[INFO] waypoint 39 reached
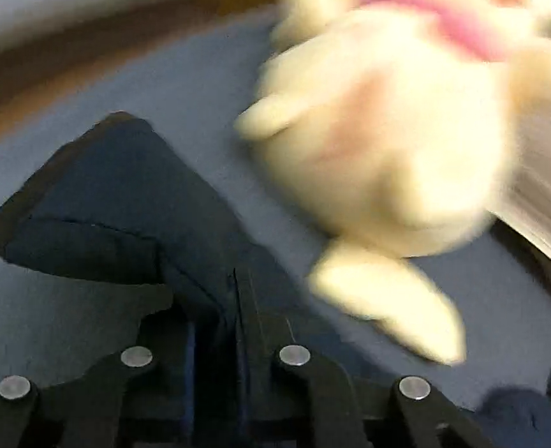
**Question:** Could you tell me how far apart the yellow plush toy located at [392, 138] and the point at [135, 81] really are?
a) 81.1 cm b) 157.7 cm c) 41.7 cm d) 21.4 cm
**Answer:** d

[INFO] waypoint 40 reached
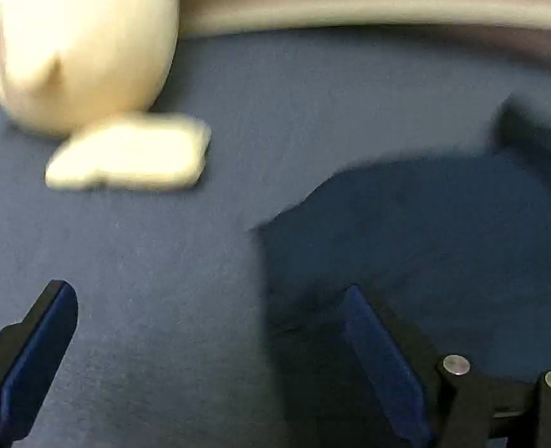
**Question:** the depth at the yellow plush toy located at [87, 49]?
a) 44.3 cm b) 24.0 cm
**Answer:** b

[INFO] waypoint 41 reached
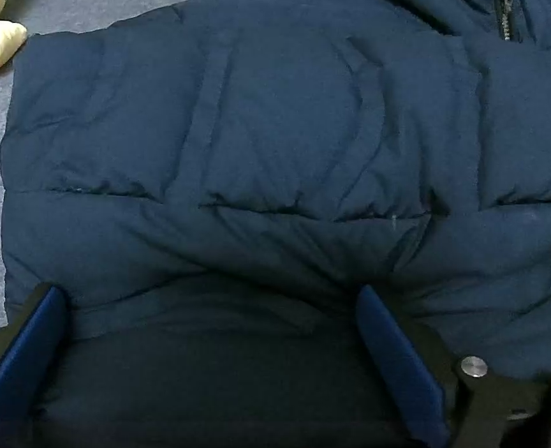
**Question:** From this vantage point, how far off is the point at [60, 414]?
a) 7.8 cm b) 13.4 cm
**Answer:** a

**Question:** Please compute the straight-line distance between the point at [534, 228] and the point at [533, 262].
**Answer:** 1.1 cm

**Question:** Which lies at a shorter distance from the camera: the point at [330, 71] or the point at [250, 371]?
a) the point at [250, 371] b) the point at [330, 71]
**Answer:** a

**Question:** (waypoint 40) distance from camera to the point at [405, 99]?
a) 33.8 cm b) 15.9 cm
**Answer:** a

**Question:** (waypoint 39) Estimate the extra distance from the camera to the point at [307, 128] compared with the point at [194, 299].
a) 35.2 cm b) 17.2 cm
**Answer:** b

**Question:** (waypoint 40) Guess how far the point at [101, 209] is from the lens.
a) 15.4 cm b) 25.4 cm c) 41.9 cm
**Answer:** b

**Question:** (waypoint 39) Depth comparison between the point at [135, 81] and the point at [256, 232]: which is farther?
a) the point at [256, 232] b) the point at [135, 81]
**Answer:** b

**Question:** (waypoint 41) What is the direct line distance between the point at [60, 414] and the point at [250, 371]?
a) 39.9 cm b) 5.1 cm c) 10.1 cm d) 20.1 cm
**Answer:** b

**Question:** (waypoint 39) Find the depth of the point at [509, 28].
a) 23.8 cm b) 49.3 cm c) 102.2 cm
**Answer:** a

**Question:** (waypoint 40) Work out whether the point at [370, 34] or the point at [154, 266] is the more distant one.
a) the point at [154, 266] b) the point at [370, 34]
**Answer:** b

